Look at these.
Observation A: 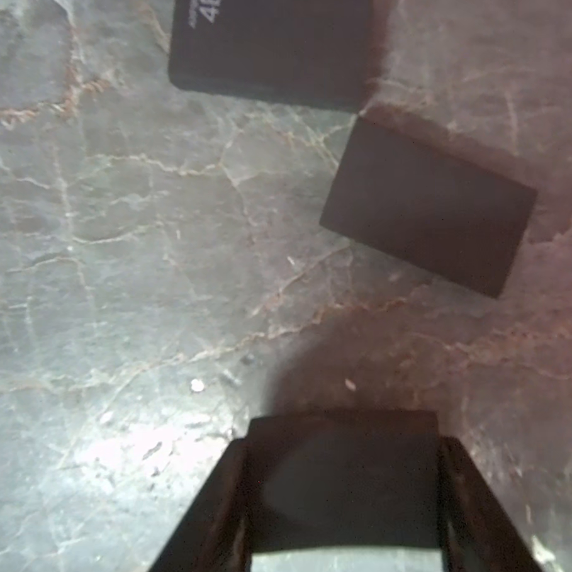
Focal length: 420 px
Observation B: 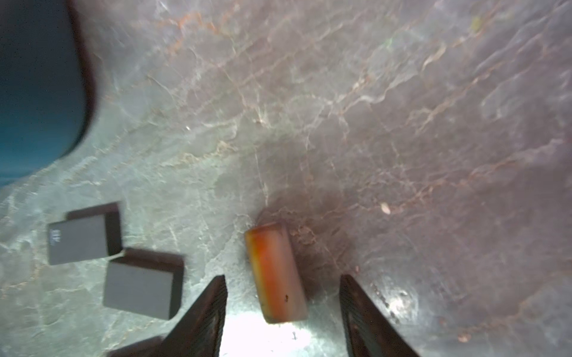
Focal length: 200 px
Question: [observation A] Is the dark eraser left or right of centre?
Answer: right

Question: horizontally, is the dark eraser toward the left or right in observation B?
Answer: left

